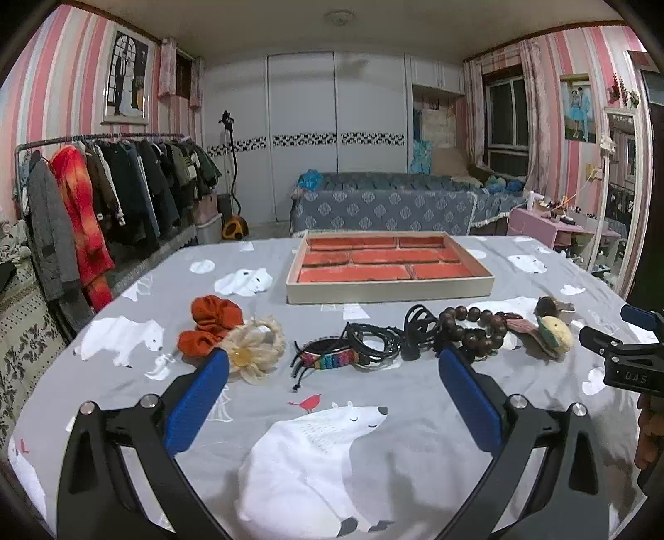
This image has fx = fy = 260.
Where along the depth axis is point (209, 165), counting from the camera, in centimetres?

225 cm.

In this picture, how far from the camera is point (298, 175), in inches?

133 in.

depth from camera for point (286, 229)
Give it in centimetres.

329 cm.

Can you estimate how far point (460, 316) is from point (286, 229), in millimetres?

3145 mm.

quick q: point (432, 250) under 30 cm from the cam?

No.

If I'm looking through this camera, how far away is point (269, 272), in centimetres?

47 cm.

